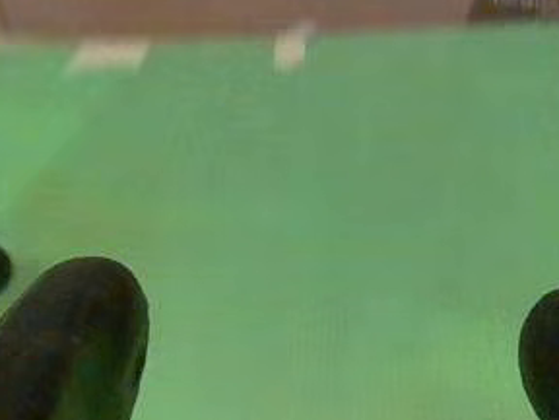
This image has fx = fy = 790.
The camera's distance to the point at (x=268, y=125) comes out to 44.1 centimetres.
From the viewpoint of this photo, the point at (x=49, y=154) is 44.0 centimetres away.
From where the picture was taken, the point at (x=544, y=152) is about 39.7 centimetres away.
